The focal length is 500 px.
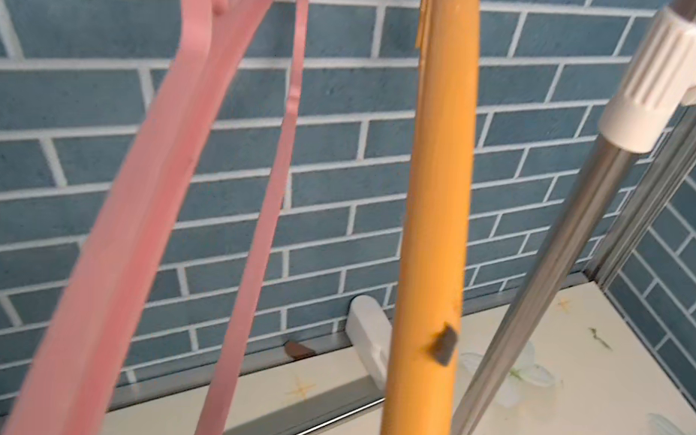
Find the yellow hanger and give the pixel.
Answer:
(427, 297)

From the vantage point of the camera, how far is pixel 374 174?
0.448 m

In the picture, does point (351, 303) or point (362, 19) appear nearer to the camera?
point (362, 19)

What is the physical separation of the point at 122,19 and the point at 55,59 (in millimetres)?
41

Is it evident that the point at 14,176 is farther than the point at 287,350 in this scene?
No

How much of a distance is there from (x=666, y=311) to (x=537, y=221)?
0.238m

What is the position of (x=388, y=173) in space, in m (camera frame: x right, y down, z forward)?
(0.039, -0.033, 0.453)

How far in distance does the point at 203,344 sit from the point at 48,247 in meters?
0.174

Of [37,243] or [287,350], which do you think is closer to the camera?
[37,243]

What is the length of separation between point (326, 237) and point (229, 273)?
0.293ft

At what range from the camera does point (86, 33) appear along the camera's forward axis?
30.9 centimetres

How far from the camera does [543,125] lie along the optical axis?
18.93 inches

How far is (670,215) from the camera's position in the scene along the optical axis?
23.67 inches

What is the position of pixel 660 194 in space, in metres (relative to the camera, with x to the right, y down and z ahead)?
(0.392, -0.028, 0.587)

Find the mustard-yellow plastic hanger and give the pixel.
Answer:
(427,222)

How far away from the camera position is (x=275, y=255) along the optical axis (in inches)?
18.36

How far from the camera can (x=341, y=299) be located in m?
0.546

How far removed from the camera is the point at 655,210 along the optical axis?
0.612m

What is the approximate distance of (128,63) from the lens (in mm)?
325
